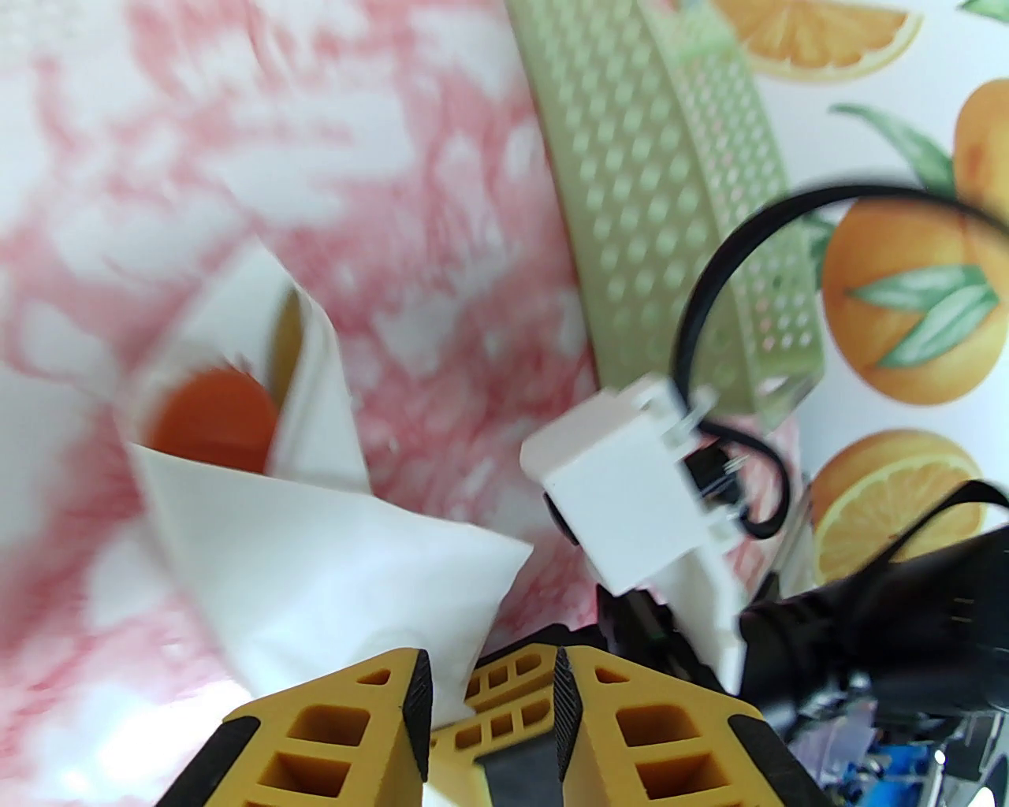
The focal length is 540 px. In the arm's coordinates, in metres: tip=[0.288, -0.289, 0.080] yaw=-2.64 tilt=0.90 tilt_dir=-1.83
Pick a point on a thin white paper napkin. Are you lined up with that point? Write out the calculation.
Thin white paper napkin: pixel (306, 575)
Spot straight below the gripper: (328, 596)
Gap right in the picture ≈ -0.007 m
Gap up in the picture ≈ 0.006 m
Picture right, in the arm's axes = (cos(yaw), sin(yaw)) = (cos(-2.64), sin(-2.64)) = (-0.877, -0.481)
Picture up, in the arm's axes = (-sin(yaw), cos(yaw)) = (0.481, -0.877)
Move = gap right × picture right + gap up × picture up = -0.007 × (-0.877, -0.481) + 0.006 × (0.481, -0.877) = (0.009, -0.002) m
Goal = tip + move = (0.288, -0.289) + (0.009, -0.002) = (0.297, -0.291) m
Length of the move = √(0.009² + (-0.002)²) = 0.009 m
Lined up (within 0.02 m)? 0.009 < 0.02, so yes
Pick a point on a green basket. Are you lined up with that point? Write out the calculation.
Green basket: pixel (664, 150)
Spot straight below the gripper: (328, 596)
Gap right in the picture ≈ 0.117 m
Gap up in the picture ≈ 0.166 m
Picture right, in the arm's axes = (cos(yaw), sin(yaw)) = (cos(-2.64), sin(-2.64)) = (-0.877, -0.481)
Picture up, in the arm's axes = (-sin(yaw), cos(yaw)) = (0.481, -0.877)
Move = gap right × picture right + gap up × picture up = 0.117 × (-0.877, -0.481) + 0.166 × (0.481, -0.877) = (-0.023, -0.202) m
Goal = tip + move = (0.288, -0.289) + (-0.023, -0.202) = (0.265, -0.491) m
Length of the move = √((-0.023)² + (-0.202)²) = 0.203 m
Lined up (within 0.02 m)? 0.203 ≥ 0.02, so no
